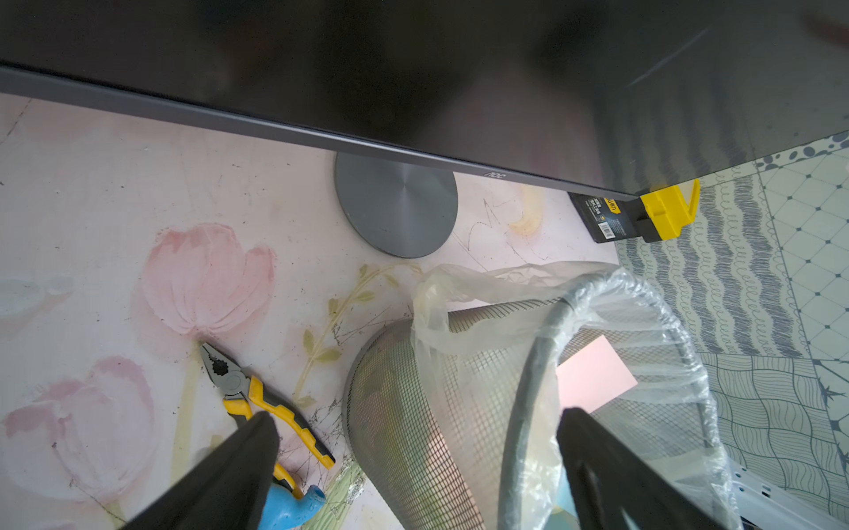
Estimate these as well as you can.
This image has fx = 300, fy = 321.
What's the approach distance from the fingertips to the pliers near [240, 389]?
Still 13.6 centimetres.

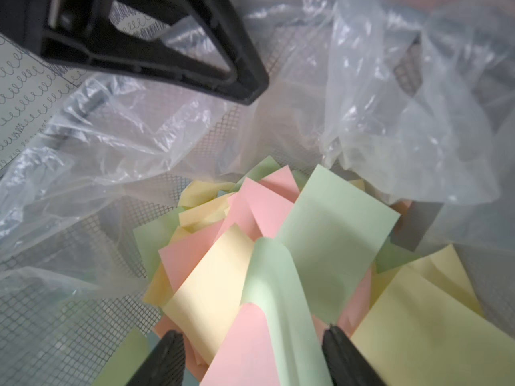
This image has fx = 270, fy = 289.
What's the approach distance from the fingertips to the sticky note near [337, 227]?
Still 6.4 centimetres.

